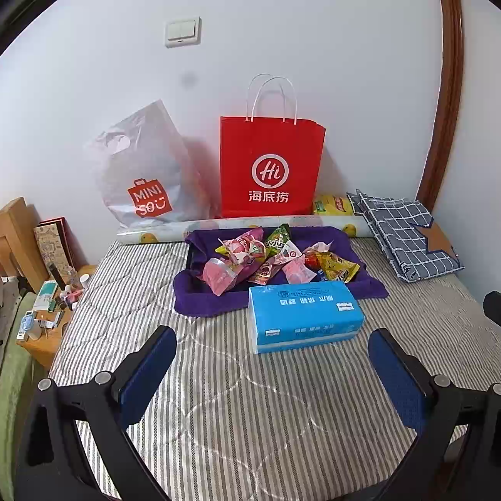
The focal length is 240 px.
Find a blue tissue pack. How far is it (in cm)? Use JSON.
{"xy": [305, 316], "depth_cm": 30.6}
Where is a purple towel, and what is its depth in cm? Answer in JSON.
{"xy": [199, 301], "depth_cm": 34.9}
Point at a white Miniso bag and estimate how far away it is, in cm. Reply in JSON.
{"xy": [141, 174], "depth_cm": 42.2}
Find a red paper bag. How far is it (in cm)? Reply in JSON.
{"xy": [271, 166], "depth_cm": 50.6}
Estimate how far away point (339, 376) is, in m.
0.292
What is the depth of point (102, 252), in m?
0.678
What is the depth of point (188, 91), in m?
0.447
